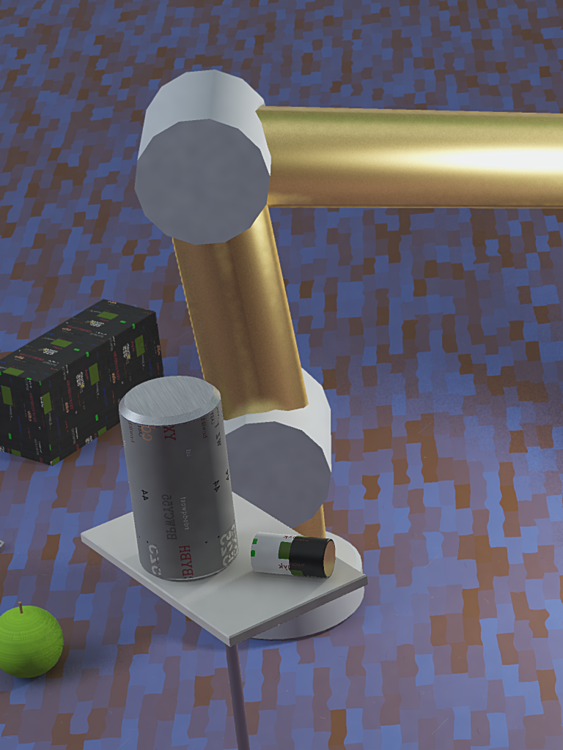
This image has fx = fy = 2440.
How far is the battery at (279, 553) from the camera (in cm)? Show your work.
Actual size ≈ 5.5 cm
Opposite edges: (250, 551), (334, 559)
Size in the image = √((334 - 250)² + (559 - 551)²) = 84 px
Depth = focal length · actual size / size in the image = 2440 · 5.5 / 84 = 159.8 cm
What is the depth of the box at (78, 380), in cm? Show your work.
Actual size ≈ 11.3 cm
Opposite edges: (49, 331), (107, 430)
Size in the image = √((107 - 49)² + (430 - 331)²) = 115 px
Depth = focal length · actual size / size in the image = 2440 · 11.3 / 115 = 239.8 cm
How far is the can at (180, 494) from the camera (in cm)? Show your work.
Actual size ≈ 13.4 cm
Opposite edges: (166, 376), (191, 580)
Size in the image = √((191 - 166)² + (580 - 376)²) = 206 px
Depth = focal length · actual size / size in the image = 2440 · 13.4 / 206 = 158.7 cm
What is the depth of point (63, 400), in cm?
235.0
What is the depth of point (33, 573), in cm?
217.8
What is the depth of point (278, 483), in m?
1.98
